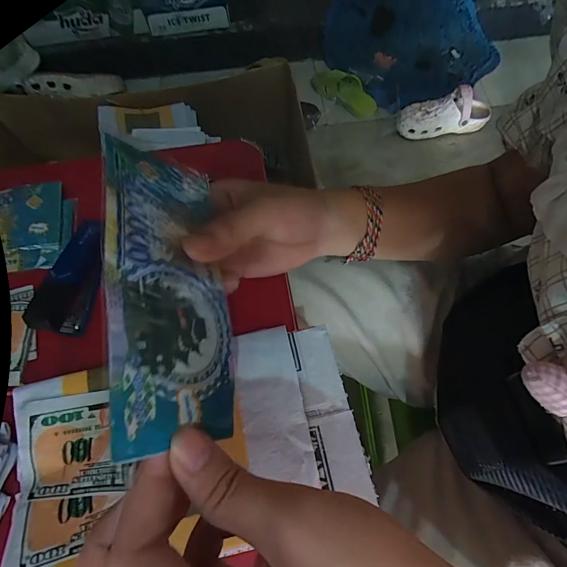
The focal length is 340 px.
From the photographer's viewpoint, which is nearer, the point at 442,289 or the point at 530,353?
the point at 530,353

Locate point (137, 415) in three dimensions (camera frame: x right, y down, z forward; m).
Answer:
(-0.051, 0.046, 0.117)

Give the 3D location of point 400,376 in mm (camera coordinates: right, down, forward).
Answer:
(130, 104, 375)

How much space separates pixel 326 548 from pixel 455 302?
299 mm

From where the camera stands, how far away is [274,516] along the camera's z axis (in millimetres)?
108

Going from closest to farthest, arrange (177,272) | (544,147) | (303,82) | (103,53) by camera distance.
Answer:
(177,272), (544,147), (103,53), (303,82)

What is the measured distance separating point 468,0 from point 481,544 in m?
1.381

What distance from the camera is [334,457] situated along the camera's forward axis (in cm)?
21.4

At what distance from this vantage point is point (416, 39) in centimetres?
104.9

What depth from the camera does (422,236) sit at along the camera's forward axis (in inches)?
11.50

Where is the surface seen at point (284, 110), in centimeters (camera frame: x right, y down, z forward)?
(0.2, -44.6, 87.3)

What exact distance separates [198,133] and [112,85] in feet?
1.912

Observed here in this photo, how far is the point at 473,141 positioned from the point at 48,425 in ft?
3.632

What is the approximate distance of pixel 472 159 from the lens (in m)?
0.934

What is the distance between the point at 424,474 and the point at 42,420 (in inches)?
12.62

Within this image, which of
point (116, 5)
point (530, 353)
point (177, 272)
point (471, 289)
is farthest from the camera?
point (116, 5)

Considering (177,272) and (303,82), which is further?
(303,82)

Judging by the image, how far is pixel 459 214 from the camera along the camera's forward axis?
29.9 cm

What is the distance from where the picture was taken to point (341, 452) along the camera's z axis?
21.4 cm

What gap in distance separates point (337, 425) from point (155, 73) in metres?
1.234

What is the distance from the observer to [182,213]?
0.598ft

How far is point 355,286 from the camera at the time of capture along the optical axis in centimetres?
35.2

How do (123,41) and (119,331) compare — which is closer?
(119,331)
